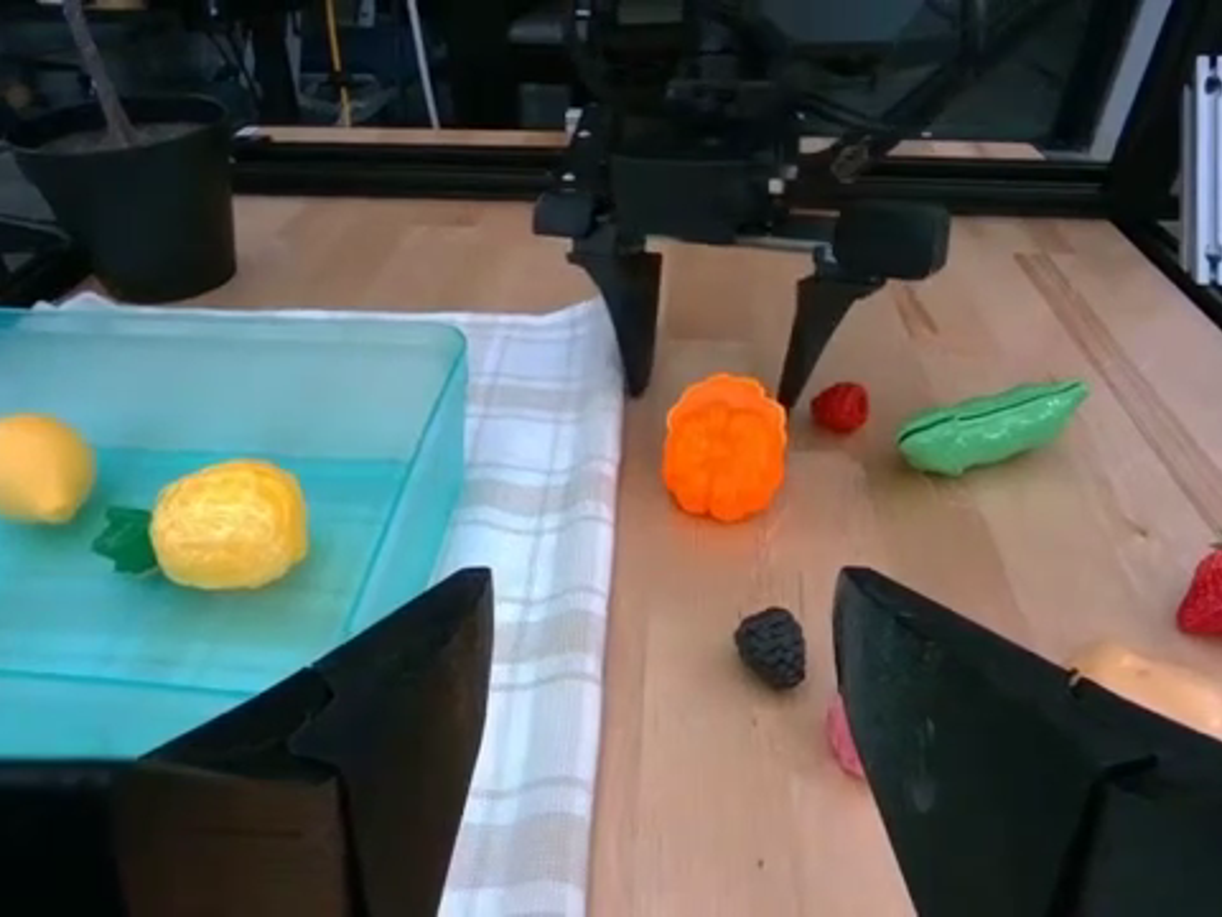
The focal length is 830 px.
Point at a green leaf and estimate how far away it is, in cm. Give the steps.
Position in the image: (123, 546)
Edges: (124, 508), (124, 571)
Span in pixels = 571 - 508 = 63 px
True span ≈ 2.4 cm
Depth = focal length · true span / span in pixels = 830 · 2.4 / 63 = 31.6 cm
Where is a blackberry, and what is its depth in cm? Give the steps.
Position in the image: (770, 638)
Edges: (757, 615), (792, 686)
Span in pixels = √((792 - 757)² + (686 - 615)²) = 79 px
True span ≈ 2.6 cm
Depth = focal length · true span / span in pixels = 830 · 2.6 / 79 = 27.3 cm
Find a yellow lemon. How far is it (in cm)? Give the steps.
Position in the image: (29, 467)
Edges: (30, 413), (30, 520)
Span in pixels = 520 - 413 = 107 px
True span ≈ 4.3 cm
Depth = focal length · true span / span in pixels = 830 · 4.3 / 107 = 33.4 cm
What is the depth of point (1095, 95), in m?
3.15
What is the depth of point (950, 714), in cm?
7.6
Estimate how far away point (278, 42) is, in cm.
212.9
